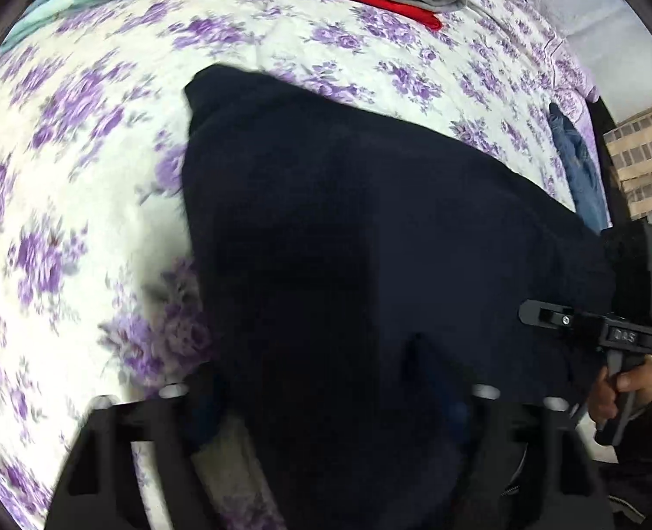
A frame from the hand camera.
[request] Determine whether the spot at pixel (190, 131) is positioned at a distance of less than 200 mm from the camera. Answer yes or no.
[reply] Yes
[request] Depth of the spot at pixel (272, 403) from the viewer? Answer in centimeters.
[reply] I'd say 9.2 cm.
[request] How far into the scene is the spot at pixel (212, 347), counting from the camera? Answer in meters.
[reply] About 0.099 m from the camera.
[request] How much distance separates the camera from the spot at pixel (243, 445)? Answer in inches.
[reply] I'd say 3.7 in.
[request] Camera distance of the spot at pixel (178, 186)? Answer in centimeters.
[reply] It's about 10.3 cm away.
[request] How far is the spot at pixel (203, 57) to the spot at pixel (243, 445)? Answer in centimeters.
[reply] About 20.6 cm.
